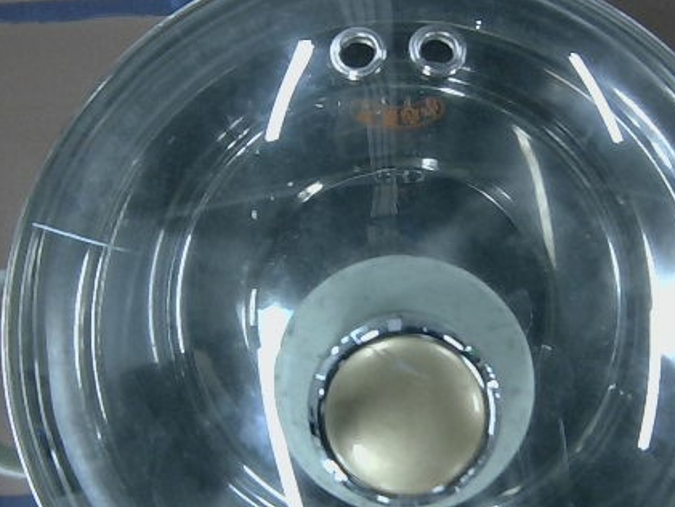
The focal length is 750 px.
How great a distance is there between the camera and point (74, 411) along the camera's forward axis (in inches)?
9.54

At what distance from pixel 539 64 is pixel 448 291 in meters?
0.09

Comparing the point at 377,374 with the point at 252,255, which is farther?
the point at 252,255

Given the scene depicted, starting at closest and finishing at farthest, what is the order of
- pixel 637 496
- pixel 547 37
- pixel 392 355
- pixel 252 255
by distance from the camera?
pixel 392 355
pixel 547 37
pixel 637 496
pixel 252 255

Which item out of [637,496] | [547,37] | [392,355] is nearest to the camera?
[392,355]

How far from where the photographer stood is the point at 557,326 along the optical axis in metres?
0.28

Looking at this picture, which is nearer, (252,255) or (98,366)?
(98,366)

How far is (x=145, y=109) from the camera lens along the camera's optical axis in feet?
0.76

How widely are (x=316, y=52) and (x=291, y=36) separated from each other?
10 mm

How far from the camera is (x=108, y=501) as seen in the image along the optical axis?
0.796 ft

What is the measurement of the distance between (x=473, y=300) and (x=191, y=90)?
110 millimetres

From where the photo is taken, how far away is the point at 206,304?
284 millimetres

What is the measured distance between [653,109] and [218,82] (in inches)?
5.27

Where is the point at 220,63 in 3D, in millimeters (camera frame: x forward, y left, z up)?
(232, 35, 57)

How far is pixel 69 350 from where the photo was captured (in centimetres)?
24.3

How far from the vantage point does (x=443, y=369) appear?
168mm

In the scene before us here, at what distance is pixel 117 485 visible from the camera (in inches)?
9.72

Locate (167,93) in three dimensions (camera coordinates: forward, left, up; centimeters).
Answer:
(23.2, 5.1, 4.8)

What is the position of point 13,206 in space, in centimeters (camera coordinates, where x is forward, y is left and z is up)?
(37.2, 15.4, 2.2)

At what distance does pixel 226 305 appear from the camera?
11.36 inches

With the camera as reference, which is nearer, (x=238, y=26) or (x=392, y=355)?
(x=392, y=355)

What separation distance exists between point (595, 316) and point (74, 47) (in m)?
0.27

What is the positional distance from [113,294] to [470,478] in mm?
139
